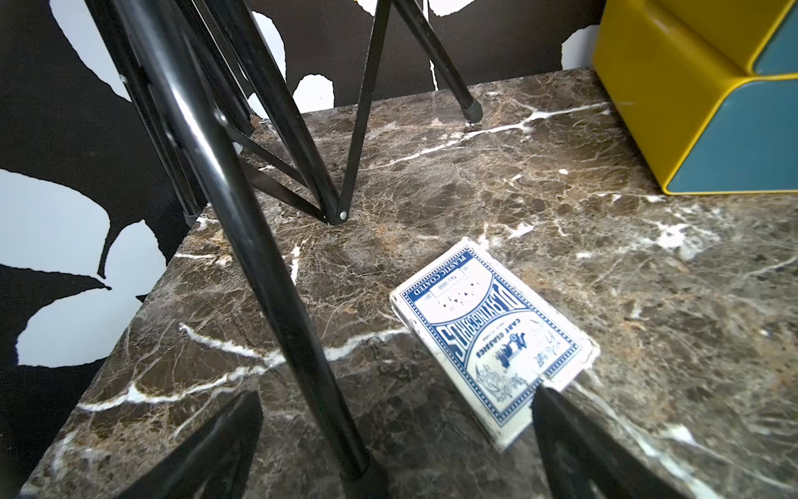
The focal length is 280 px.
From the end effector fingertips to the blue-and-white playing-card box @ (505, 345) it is 74 mm.
